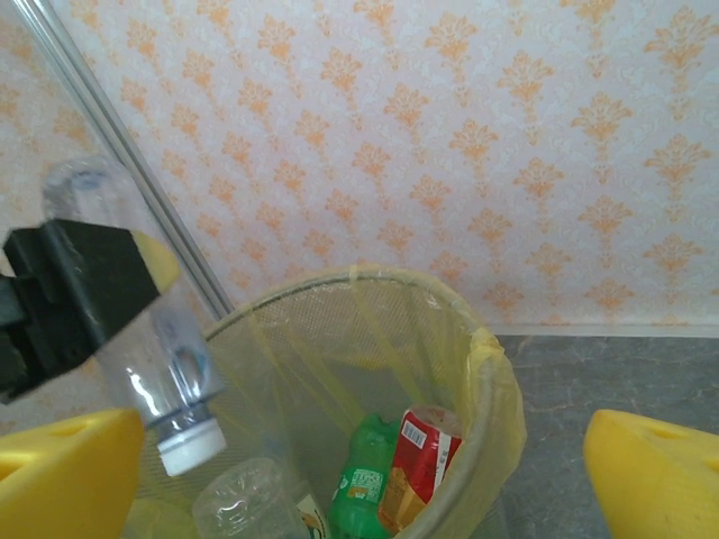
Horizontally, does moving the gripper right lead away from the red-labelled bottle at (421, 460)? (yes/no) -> No
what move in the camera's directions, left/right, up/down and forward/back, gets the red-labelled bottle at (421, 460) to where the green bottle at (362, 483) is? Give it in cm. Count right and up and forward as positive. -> [-4.5, -4.6, 5.8]
